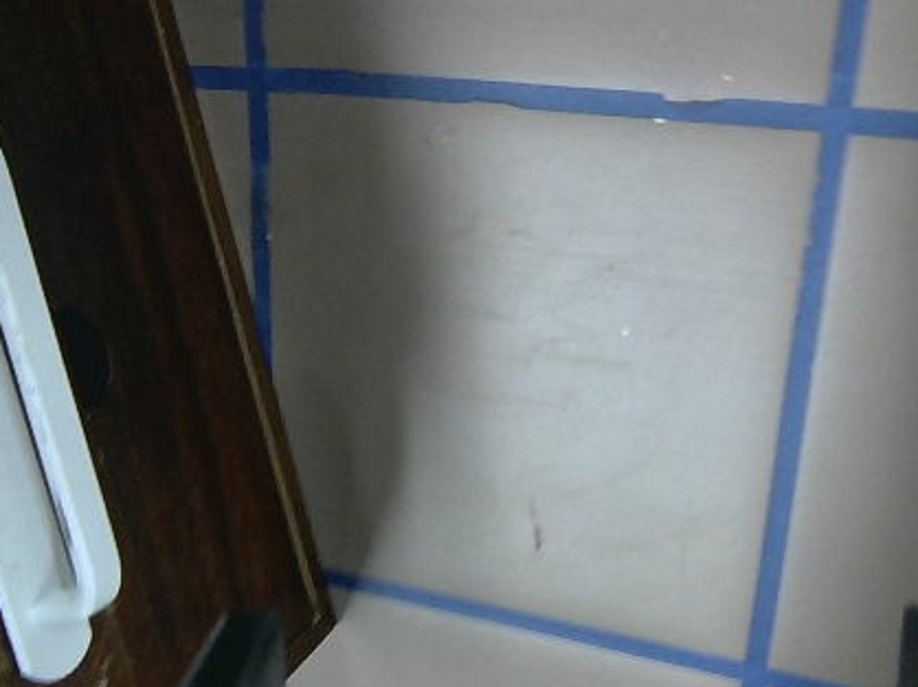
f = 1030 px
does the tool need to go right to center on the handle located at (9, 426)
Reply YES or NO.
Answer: NO.
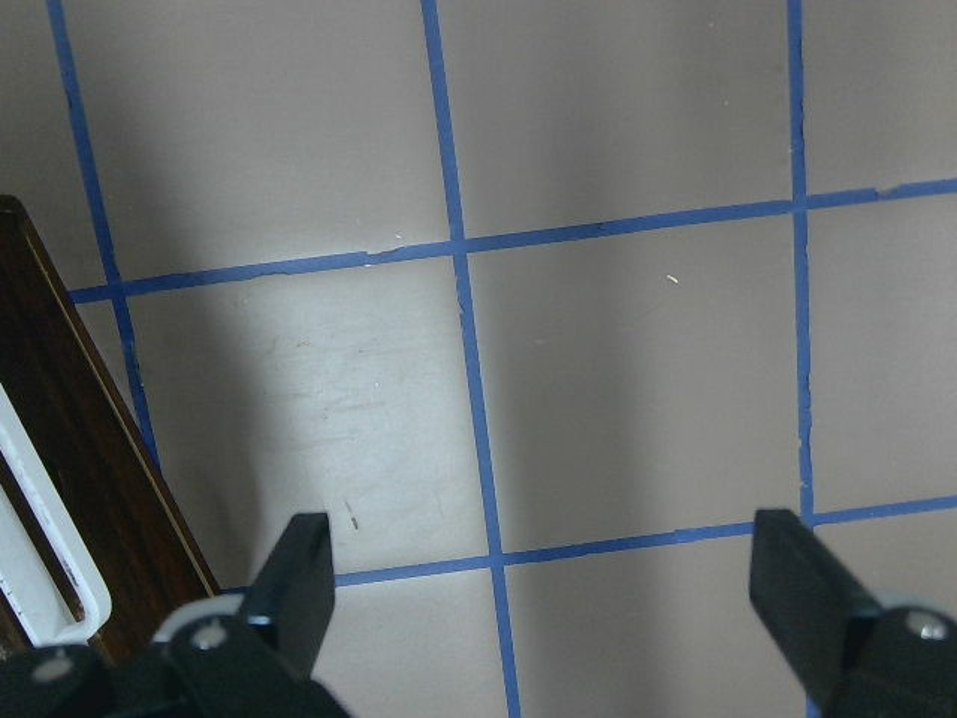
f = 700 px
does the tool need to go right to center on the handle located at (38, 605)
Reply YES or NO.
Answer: NO.
